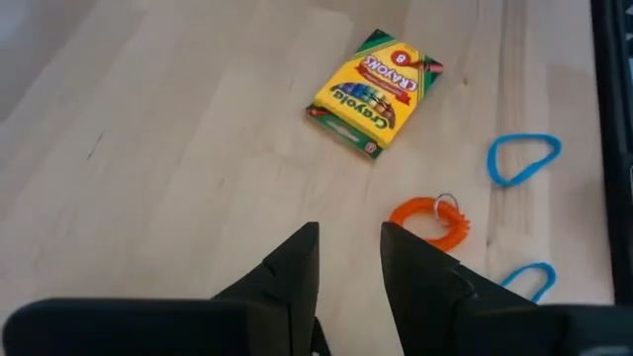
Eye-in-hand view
hey, quick one: which side does the orange-red coil need to scoot toward to be centred horizontally in the picture? Left.
Imagine sliding the yellow-green crayon box @ (374, 91) to where the orange-red coil @ (429, 220) is: how far left/right, up/down and forward/back does it go, by the camera's axes? Right by 4 cm, down by 10 cm and back by 3 cm.
